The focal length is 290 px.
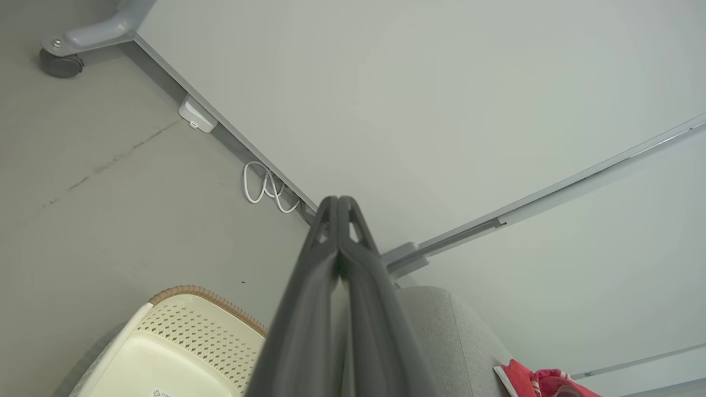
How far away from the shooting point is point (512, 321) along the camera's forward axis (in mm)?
1161

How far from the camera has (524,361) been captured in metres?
1.33

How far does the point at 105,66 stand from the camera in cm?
59.4

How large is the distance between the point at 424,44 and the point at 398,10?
87 mm

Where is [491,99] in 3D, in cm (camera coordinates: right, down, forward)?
(31.8, -22.6, 65.1)

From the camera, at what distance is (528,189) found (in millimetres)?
792

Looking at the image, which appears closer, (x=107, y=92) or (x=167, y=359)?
(x=167, y=359)

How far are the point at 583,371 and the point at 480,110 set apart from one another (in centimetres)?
144.8

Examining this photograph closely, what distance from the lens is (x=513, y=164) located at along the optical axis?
75.0 centimetres

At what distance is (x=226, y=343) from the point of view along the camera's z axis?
46.0 cm

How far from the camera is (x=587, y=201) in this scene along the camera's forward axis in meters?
0.79

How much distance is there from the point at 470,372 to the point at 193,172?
2.351 feet

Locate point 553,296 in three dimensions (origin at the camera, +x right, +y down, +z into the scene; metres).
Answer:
(0.719, 0.351, 1.043)

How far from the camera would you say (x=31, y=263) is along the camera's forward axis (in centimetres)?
37.1

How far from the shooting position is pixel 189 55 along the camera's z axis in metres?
0.63

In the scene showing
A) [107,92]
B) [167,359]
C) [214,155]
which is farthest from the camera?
[214,155]

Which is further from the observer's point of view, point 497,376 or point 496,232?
point 496,232

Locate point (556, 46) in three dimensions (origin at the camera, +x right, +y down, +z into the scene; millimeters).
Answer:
(420, -313, 572)

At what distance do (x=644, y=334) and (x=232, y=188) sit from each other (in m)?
1.63

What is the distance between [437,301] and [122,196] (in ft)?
2.24

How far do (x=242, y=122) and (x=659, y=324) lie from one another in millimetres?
1663

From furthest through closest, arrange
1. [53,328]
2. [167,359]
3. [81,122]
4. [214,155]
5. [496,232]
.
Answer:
[496,232]
[214,155]
[81,122]
[167,359]
[53,328]

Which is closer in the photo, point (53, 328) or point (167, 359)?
point (53, 328)
